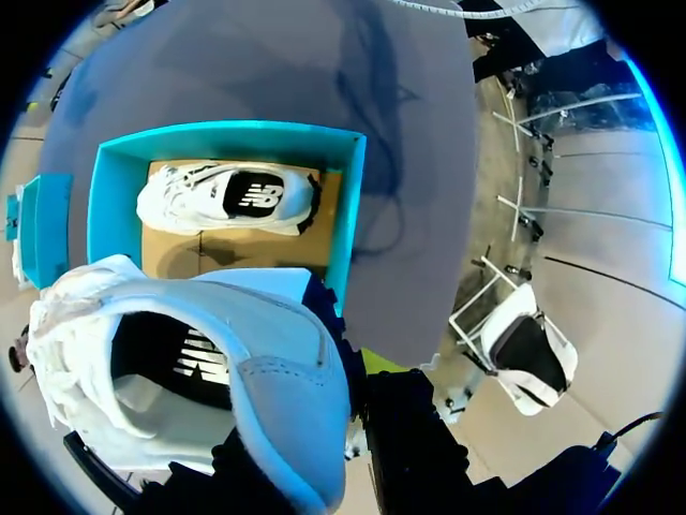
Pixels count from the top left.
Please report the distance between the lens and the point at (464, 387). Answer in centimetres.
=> 145.6 cm
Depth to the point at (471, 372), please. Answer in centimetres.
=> 142.8 cm
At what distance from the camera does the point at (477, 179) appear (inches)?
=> 44.2 in
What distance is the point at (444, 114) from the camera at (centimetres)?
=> 31.3 cm
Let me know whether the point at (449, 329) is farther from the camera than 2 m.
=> no
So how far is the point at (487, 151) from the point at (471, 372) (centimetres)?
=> 161.3 cm
